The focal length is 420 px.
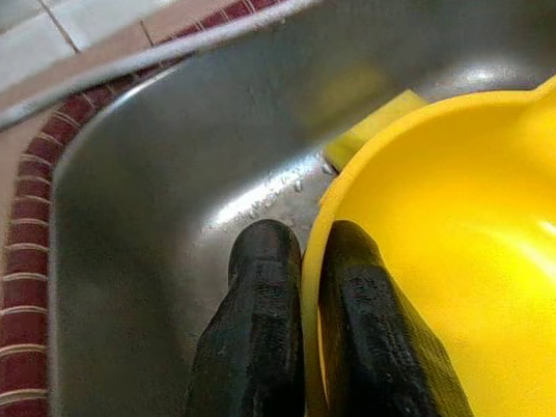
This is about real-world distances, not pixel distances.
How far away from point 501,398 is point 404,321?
0.083 m

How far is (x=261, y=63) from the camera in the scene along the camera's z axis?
298mm

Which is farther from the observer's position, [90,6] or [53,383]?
[90,6]

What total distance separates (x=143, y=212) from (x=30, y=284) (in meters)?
0.119

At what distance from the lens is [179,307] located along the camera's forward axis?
0.987 ft

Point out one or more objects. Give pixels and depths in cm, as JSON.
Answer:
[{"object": "bowl", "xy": [467, 267], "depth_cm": 13.4}]

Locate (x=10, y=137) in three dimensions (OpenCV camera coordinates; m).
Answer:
(-0.176, -0.047, 0.272)

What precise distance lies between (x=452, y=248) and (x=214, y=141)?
0.737ft

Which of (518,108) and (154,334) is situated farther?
(154,334)

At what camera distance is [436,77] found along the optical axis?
0.367 meters

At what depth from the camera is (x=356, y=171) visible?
89 mm

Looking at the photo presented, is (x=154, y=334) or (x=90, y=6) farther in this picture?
(x=90, y=6)

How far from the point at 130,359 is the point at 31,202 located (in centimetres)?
9.9

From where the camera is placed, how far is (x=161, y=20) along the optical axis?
0.319 metres

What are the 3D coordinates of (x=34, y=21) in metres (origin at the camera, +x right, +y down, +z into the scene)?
(-0.182, -0.140, 0.308)

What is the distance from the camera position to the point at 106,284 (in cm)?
22.8

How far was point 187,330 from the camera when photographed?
0.290 meters

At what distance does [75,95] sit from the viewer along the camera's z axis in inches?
11.05
